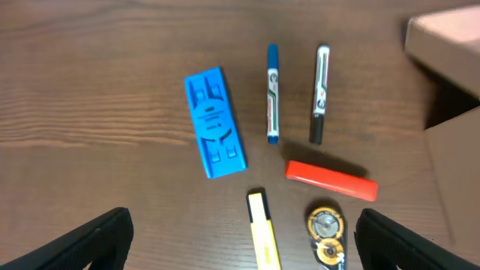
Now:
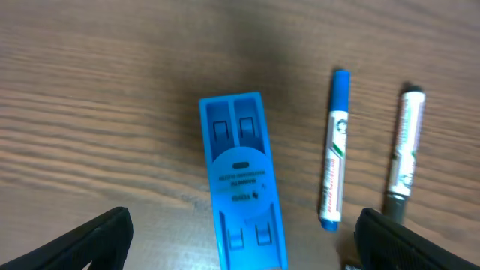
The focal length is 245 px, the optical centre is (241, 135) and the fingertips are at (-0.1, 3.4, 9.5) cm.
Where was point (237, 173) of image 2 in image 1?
[207, 114]
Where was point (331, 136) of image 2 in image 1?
[268, 85]
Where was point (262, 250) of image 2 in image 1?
[231, 161]
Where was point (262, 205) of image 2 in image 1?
[224, 130]
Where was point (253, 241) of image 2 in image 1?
[225, 156]
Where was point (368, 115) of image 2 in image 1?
[297, 70]
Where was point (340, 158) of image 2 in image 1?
[273, 97]
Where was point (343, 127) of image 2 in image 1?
[274, 78]
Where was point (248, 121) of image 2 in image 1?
[214, 85]
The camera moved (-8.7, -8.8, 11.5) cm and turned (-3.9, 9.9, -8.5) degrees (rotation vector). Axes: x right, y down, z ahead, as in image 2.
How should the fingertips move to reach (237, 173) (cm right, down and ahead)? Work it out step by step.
In image 1: (207, 114)
Lens distortion: small
With the camera's turn undone = (207, 114) rotated by (3.9, -9.9, 8.5) degrees = (167, 88)
Parallax in y = 88 - 173 = -85 px
Pixels from centre = 88 - 135 = -47 px
Depth = (focal length * move down - pixels from centre * move ahead) / parallax = (245 * (-8.8) - (-47) * 11.5) / (-85) = (-2156 - (-540.5)) / (-85) = -1615.5 / (-85) = 19.0 cm
Right of the camera = (x - centre x) * depth / focal length = (237 - 241) * 19.0 / 245 = -0.3 cm
Down from the camera = (y - centre y) * depth / focal length = (173 - 135) * 19.0 / 245 = 2.9 cm
Offset = (right, down, depth) - fingertips = (-0.3, 2.9, 19.0) - (-0.1, 3.4, 9.5) = (-0.2, -0.5, 9.5) cm
Between the fingers? no
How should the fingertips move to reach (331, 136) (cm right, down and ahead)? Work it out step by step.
In image 1: (268, 85)
Lens distortion: small
With the camera's turn undone = (268, 85) rotated by (3.9, -9.9, 8.5) degrees = (234, 69)
Parallax in x = 234 - 331 = -97 px
Pixels from centre = 234 - 241 = -7 px
Depth = (focal length * move right - pixels from centre * move ahead) / parallax = (245 * (-8.7) - (-7) * 11.5) / (-97) = (-2131.5 - (-80.5)) / (-97) = -2051 / (-97) = 21.1 cm
Right of the camera = (x - centre x) * depth / focal length = (331 - 241) * 21.1 / 245 = 7.8 cm
Down from the camera = (y - centre y) * depth / focal length = (136 - 135) * 21.1 / 245 = 0.1 cm
Offset = (right, down, depth) - fingertips = (7.8, 0.1, 21.1) - (-0.1, 3.4, 9.5) = (7.9, -3.3, 11.6) cm
Between the fingers? no
